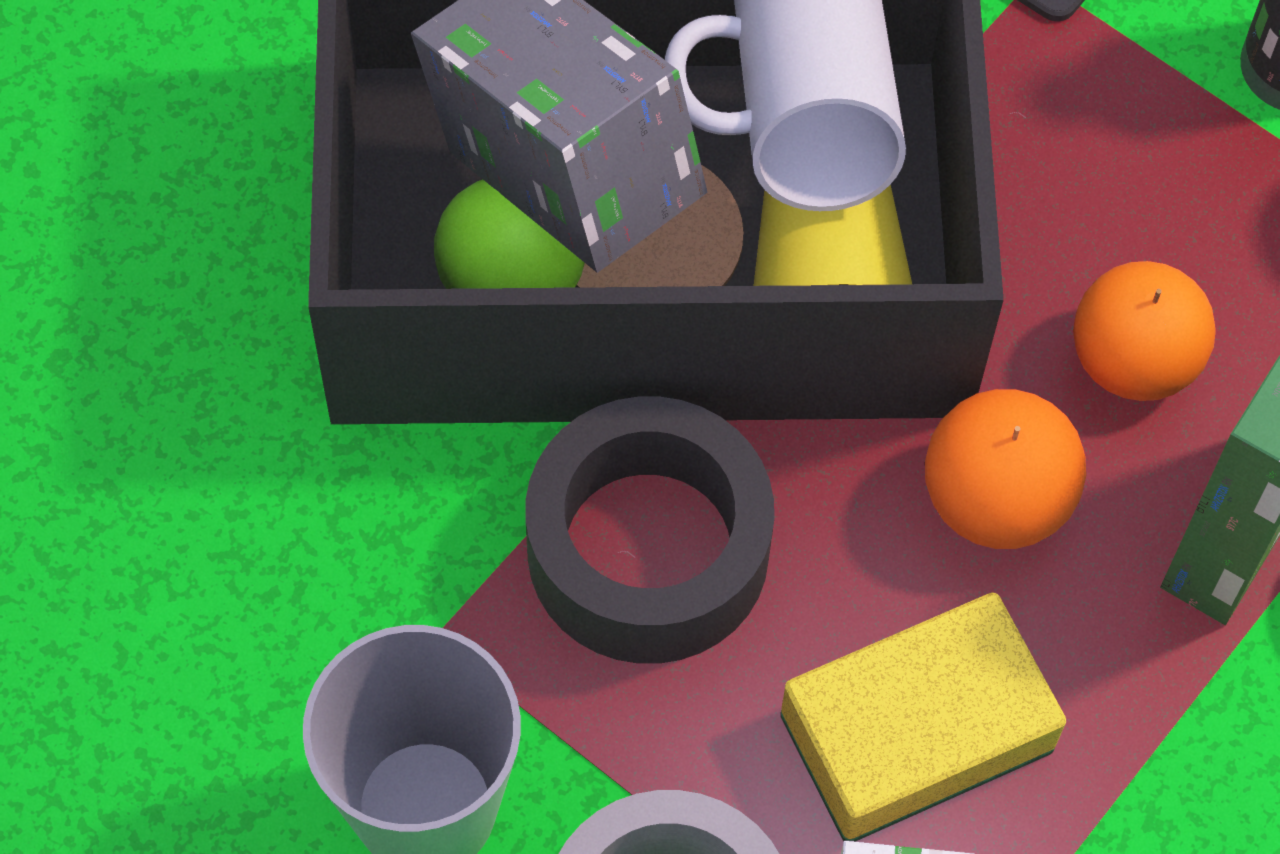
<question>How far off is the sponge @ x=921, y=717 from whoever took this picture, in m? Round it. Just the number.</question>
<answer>1.3</answer>
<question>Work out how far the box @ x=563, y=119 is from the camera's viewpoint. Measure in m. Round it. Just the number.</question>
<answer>1.3</answer>
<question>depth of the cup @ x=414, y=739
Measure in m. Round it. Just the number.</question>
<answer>1.3</answer>
